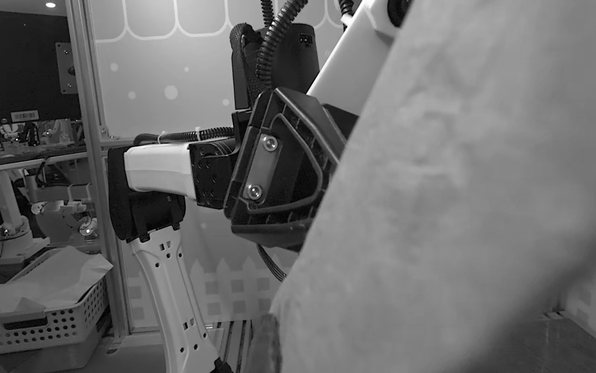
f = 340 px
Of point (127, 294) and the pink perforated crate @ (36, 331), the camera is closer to the pink perforated crate @ (36, 331).
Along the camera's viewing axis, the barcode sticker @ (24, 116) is 29 in out.
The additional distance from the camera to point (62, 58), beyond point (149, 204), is 12 in.
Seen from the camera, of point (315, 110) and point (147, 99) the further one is point (147, 99).
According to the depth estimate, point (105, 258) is 30 in from the camera.
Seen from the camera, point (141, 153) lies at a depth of 15 in.
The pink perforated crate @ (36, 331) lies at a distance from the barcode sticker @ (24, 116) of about 17 in.
